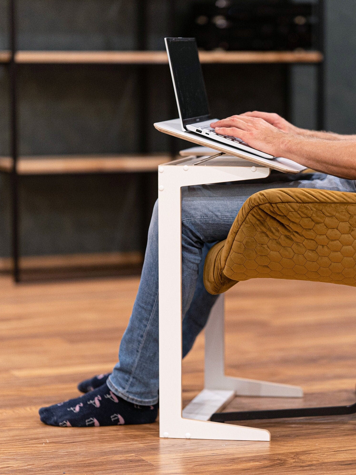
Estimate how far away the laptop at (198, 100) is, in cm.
583.7
